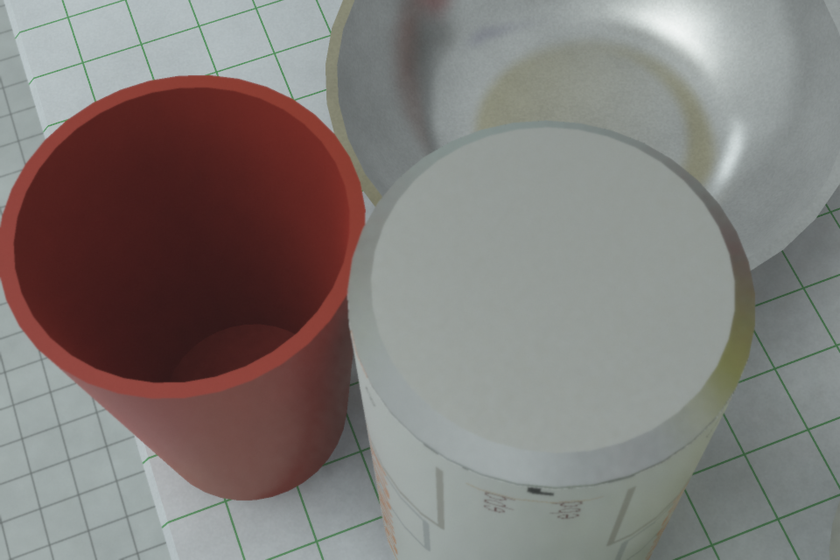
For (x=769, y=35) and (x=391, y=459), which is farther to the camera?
(x=769, y=35)

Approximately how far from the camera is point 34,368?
1004mm

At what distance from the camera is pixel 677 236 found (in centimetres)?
21.4

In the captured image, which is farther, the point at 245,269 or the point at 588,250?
the point at 245,269

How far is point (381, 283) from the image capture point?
212 mm

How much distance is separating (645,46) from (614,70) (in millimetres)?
12

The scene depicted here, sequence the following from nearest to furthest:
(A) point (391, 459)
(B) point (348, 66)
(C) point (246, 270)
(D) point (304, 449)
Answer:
(A) point (391, 459)
(D) point (304, 449)
(C) point (246, 270)
(B) point (348, 66)

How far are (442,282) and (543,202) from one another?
0.022m

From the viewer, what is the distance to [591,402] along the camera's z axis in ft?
0.663

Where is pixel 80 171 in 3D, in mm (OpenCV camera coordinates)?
(-69, -22, 267)

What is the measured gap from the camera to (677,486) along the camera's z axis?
0.755 feet

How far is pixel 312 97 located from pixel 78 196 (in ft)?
0.385

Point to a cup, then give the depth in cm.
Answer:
[195,275], 31.6 cm

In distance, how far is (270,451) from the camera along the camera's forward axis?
0.284 meters

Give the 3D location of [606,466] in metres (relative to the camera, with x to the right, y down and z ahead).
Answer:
(0.028, 0.028, 0.200)

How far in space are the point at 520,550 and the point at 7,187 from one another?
0.922m

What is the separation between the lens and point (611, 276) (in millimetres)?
211

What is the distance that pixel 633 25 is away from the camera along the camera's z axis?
377mm
